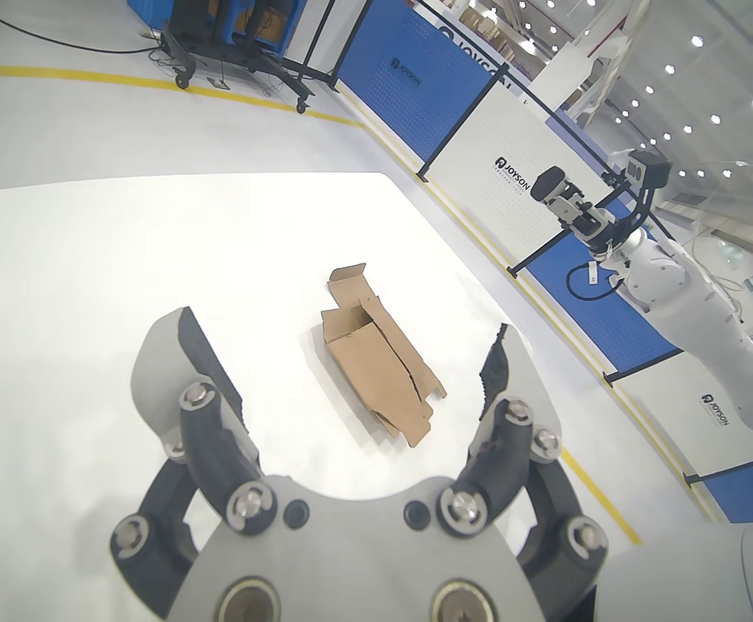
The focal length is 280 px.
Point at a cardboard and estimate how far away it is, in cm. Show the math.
Location: (383, 366)
Edge pixels: (329, 280), (426, 433)
Size in the image = √((426 - 329)² + (433 - 280)²) = 181 px
Real size ≈ 22.3 cm
Depth = focal length × real size / size in the image = 280 × 22.3 / 181 = 34.5 cm
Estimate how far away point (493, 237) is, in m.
2.826
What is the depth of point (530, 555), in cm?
6.3
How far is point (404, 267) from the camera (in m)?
0.530
